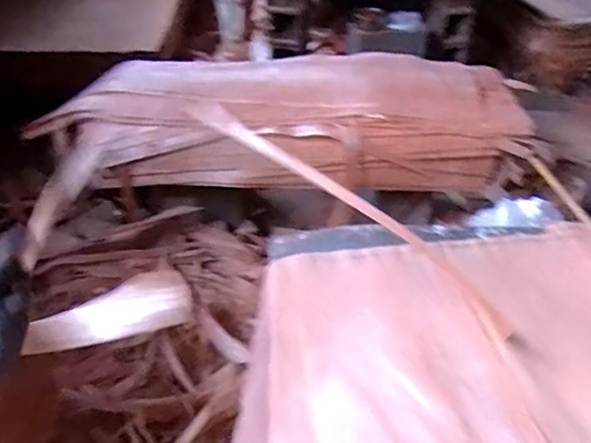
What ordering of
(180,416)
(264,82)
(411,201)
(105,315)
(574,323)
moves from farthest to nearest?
(411,201)
(264,82)
(180,416)
(574,323)
(105,315)

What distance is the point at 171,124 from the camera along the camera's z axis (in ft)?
5.348

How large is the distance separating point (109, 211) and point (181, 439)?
1.167 meters

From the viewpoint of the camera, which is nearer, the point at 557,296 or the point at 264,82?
the point at 557,296

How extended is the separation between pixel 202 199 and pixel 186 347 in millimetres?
708

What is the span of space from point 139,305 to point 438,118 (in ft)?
4.249

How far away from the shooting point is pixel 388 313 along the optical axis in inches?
31.17

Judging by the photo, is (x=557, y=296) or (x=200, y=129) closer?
(x=557, y=296)

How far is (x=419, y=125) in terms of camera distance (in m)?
1.684

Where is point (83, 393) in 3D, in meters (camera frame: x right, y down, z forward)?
(-0.650, 0.527, 1.549)

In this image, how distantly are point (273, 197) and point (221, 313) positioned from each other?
64.6cm

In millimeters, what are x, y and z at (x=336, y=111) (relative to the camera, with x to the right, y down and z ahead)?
(139, -375, 1720)

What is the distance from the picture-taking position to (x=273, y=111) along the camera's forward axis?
1724mm

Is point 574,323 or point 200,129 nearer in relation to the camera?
point 574,323

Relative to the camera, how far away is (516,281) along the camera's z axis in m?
0.850

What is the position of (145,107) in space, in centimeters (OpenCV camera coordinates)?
(-48.8, -36.9, 164.4)

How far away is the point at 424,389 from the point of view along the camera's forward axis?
70.2cm

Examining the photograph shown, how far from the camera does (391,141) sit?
65.09 inches

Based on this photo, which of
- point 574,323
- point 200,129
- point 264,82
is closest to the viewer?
point 574,323

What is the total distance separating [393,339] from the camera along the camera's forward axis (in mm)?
760

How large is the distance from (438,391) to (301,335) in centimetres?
20.5

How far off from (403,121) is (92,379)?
129.6 cm

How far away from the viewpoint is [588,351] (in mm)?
730
